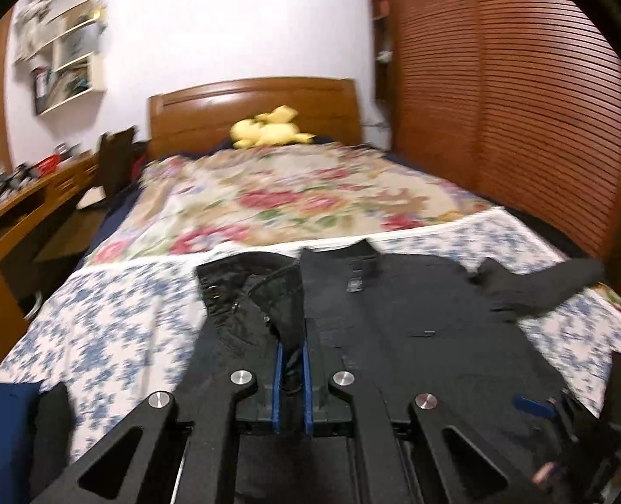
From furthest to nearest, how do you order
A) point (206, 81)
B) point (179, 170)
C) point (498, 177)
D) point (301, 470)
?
point (206, 81)
point (179, 170)
point (498, 177)
point (301, 470)

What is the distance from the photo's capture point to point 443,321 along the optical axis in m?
0.367

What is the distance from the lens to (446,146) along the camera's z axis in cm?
107.6

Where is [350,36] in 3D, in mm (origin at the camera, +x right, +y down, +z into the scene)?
(311, -1514, 1405)

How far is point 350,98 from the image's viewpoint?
159.3cm

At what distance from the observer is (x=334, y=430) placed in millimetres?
62

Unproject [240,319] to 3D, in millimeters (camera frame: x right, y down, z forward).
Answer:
(-32, 31, 117)

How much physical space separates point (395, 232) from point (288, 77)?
54.32 inches

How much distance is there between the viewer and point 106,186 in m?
0.822

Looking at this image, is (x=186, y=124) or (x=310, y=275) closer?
(x=310, y=275)

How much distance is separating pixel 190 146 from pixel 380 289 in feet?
4.766

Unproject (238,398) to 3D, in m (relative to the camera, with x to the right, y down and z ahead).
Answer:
(-0.021, 0.043, 0.067)

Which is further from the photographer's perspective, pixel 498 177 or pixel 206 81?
pixel 206 81

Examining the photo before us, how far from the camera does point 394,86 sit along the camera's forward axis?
1.308m

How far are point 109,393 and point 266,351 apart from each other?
0.334 meters

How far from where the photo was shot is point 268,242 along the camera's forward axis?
60.3 centimetres

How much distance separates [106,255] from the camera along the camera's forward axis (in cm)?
56.4

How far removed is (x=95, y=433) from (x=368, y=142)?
2045 millimetres

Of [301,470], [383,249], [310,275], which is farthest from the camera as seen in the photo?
[383,249]

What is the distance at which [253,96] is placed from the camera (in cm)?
141.0

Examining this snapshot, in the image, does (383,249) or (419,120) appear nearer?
(383,249)

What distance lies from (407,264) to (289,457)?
0.396m

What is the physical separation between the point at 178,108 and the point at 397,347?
1.679 m
